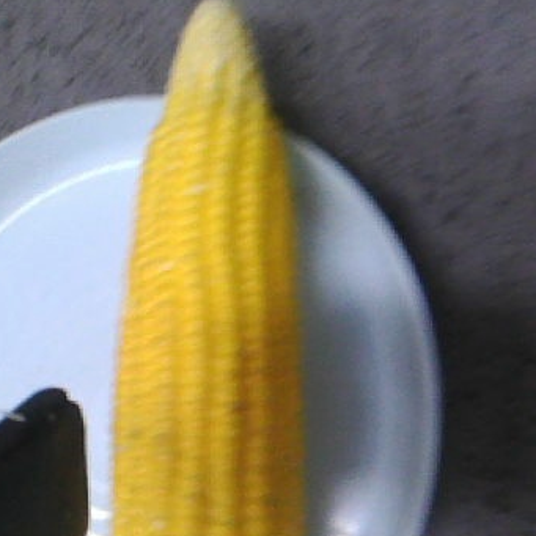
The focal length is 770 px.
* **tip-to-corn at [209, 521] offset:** left by 2.5 centimetres, down by 5.2 centimetres and forward by 4.2 centimetres
